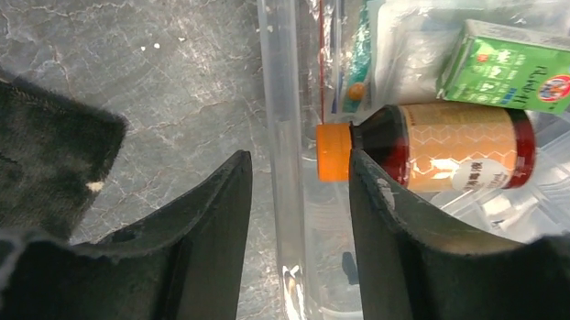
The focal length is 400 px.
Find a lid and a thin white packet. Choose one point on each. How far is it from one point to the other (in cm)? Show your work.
Lid: pixel (334, 135), depth ≈ 19.3 cm
Thin white packet: pixel (425, 9), depth ≈ 17.5 cm
Gap across the image ≈ 6.9 cm
Depth gap = 19.3 − 17.5 = 1.8 cm
Total distance = √(gap across the image² + depth gap²) = √(6.9² + 1.8²) = 7.1 cm
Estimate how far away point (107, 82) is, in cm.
21.5
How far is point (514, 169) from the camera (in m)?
0.180
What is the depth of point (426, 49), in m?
0.183
